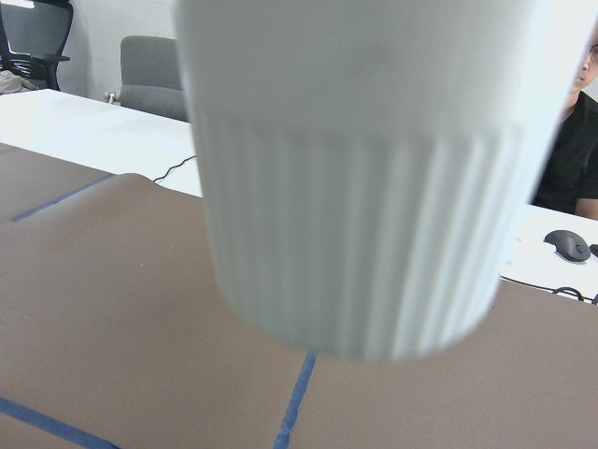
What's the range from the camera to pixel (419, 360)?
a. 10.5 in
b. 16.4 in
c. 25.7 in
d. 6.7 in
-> b
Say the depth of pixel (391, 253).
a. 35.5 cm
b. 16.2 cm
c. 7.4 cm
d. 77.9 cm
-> b
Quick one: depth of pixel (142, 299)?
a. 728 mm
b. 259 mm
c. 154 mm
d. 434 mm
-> d
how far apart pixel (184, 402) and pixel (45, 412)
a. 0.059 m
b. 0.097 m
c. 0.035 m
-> b
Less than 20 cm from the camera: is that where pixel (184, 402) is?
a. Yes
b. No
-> b
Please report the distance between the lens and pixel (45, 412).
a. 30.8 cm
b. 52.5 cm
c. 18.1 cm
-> a
